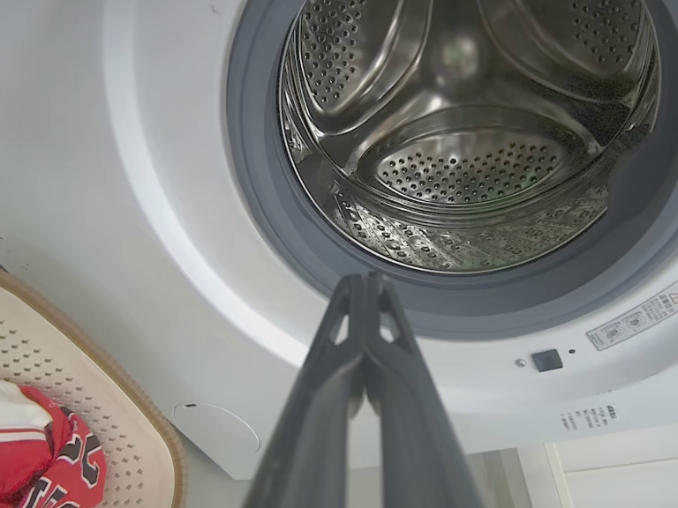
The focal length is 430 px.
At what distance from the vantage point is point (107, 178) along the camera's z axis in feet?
1.188

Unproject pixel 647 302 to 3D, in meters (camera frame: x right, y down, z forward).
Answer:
(0.243, 0.039, 0.325)

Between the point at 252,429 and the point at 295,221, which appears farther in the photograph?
the point at 252,429

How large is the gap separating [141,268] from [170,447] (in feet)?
0.565

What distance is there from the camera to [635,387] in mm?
349

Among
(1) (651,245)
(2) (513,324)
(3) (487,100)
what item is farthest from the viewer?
(3) (487,100)

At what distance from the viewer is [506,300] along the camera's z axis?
0.378 metres

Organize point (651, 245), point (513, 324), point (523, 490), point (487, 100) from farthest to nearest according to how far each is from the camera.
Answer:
point (523, 490) > point (487, 100) > point (513, 324) > point (651, 245)

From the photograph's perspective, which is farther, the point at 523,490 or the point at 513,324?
the point at 523,490

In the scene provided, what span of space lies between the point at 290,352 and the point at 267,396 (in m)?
0.075

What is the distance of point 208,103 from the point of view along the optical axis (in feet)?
1.077

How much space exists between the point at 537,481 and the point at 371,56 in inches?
74.42

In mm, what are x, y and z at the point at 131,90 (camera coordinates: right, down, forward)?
(-151, -120, 331)

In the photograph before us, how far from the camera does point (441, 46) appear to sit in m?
0.610

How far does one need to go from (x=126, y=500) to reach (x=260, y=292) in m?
0.242

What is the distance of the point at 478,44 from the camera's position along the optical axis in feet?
1.955

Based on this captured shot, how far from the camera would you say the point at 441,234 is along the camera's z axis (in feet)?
2.411

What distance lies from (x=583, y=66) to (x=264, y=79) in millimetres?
486

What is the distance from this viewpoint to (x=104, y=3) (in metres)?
0.286

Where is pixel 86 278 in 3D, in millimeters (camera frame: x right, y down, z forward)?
(-244, 24, 438)

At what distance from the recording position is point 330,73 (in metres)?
0.680

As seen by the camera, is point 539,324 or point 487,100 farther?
point 487,100

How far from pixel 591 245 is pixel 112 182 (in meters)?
0.395
